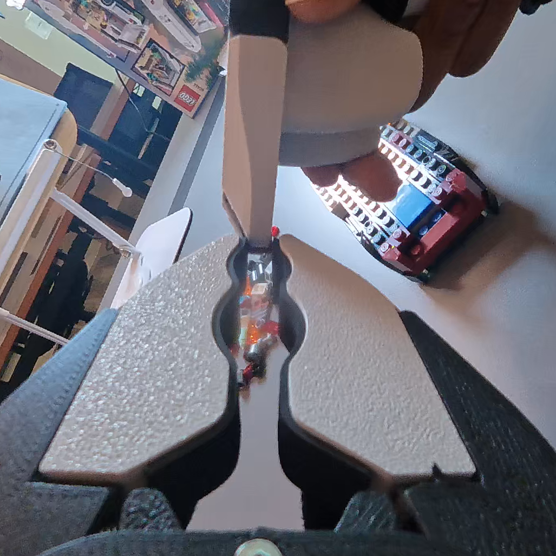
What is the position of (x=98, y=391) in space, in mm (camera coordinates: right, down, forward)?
(-31, 20, 75)

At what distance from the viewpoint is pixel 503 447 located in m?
0.070

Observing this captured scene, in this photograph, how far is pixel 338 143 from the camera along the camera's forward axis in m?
0.159

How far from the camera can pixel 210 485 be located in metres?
0.075

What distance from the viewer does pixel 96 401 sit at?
7.3 centimetres

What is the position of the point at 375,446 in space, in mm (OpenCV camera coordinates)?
(15, 26, 69)

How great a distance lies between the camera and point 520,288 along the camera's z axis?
170 mm

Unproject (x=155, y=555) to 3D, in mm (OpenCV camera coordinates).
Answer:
(-14, 32, 51)

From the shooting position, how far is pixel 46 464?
6.3 cm

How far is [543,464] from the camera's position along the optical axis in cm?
6.8

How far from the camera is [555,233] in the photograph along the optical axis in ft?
0.552

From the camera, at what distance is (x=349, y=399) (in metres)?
0.076
